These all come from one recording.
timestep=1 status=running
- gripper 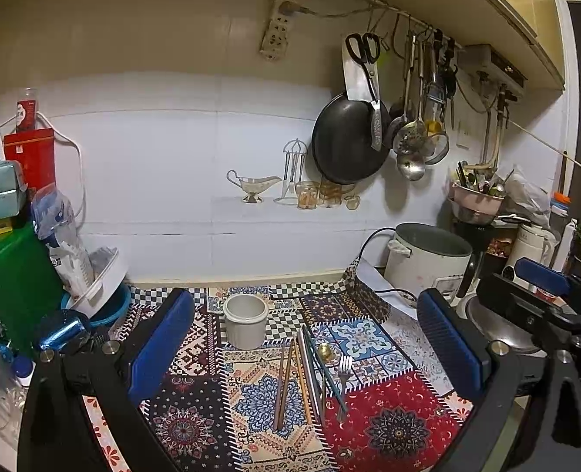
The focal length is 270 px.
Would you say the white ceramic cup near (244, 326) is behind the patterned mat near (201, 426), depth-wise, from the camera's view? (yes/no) Yes.
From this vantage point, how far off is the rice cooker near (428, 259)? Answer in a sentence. The camera sees the rice cooker near (428, 259) at a depth of 61.7 centimetres.
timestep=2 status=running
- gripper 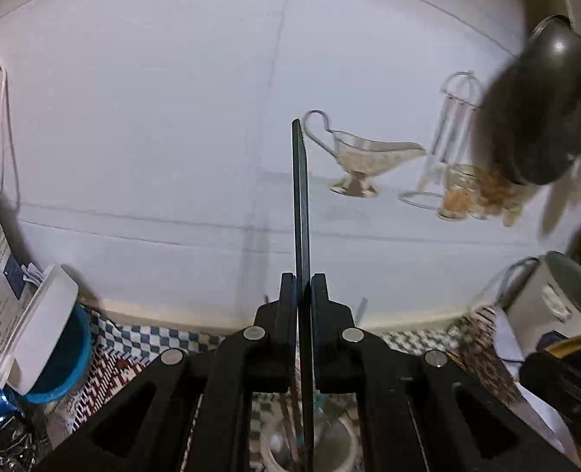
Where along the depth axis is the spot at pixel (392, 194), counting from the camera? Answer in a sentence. The camera is separated from the spot at pixel (392, 194) by 26.9 centimetres.
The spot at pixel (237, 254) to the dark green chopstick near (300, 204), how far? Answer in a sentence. The spot at pixel (237, 254) and the dark green chopstick near (300, 204) sit about 17.7 centimetres from each other.
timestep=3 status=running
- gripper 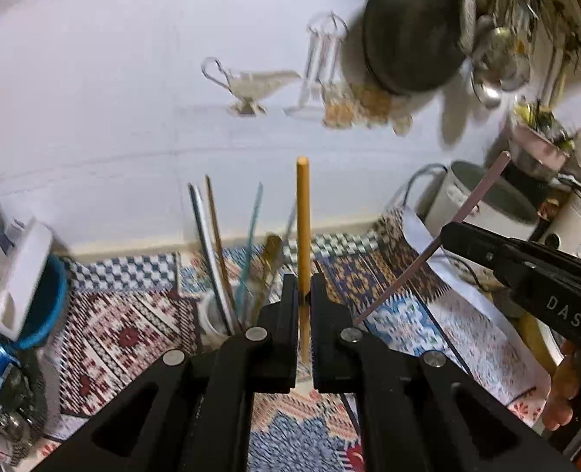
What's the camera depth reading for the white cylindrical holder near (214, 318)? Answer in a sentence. In this image, the depth of the white cylindrical holder near (214, 318) is roughly 30.1 centimetres.
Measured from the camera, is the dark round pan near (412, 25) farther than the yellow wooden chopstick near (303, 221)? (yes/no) Yes.
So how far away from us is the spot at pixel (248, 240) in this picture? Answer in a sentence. Measured from the camera, the spot at pixel (248, 240) is 46.5 centimetres away.
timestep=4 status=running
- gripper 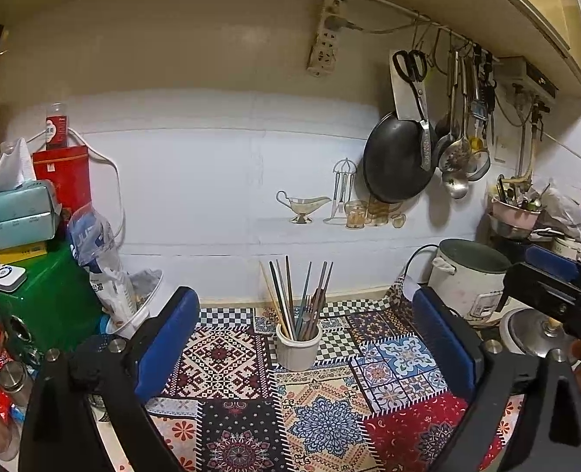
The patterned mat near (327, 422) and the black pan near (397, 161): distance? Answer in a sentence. The estimated distance from the black pan near (397, 161) to the patterned mat near (327, 422) is 55.8 centimetres.
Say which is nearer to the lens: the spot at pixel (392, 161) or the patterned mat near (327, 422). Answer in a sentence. Between the spot at pixel (392, 161) and the patterned mat near (327, 422), the one more in the foreground is the patterned mat near (327, 422).
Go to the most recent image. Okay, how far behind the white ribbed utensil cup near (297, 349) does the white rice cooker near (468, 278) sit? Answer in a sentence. The extra depth of the white rice cooker near (468, 278) over the white ribbed utensil cup near (297, 349) is 9.4 centimetres.
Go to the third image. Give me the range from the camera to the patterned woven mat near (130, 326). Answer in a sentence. Along the camera's viewing axis, the patterned woven mat near (130, 326) is 33.5 centimetres out.
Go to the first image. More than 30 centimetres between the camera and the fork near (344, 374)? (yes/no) Yes.
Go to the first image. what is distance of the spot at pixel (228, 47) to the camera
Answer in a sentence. Looking through the camera, the spot at pixel (228, 47) is about 47.0 centimetres away.
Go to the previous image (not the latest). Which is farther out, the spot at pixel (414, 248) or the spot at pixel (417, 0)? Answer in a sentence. Of the spot at pixel (414, 248) and the spot at pixel (417, 0), the one with the larger depth is the spot at pixel (414, 248).
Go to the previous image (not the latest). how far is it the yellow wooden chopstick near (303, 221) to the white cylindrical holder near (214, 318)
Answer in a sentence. As the crow flies, the yellow wooden chopstick near (303, 221) to the white cylindrical holder near (214, 318) is 22.9 centimetres.
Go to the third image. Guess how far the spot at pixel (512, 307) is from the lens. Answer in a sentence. Measured from the camera, the spot at pixel (512, 307) is 41.7 centimetres away.
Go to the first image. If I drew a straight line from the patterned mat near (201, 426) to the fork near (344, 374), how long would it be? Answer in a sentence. Measured in 3D, the distance from the patterned mat near (201, 426) to the fork near (344, 374) is 29.1 centimetres.
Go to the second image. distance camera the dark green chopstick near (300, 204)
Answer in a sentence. The depth of the dark green chopstick near (300, 204) is 13.5 centimetres.
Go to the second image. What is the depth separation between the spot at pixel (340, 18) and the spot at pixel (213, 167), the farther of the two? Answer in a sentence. Seen from the camera, the spot at pixel (213, 167) lies further off than the spot at pixel (340, 18) by about 7.2 centimetres.
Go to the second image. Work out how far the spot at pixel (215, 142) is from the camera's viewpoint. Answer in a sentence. Seen from the camera, the spot at pixel (215, 142) lies at a depth of 22.1 centimetres.
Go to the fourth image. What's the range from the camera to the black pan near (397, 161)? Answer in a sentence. The estimated depth of the black pan near (397, 161) from the camera is 55.2 centimetres.
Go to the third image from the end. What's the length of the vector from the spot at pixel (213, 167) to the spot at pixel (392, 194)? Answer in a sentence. A string stretched from the spot at pixel (213, 167) to the spot at pixel (392, 194) would measure 18.6 centimetres.
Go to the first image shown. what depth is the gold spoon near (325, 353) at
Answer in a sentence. The z-distance from the camera to the gold spoon near (325, 353) is 52.9 centimetres.
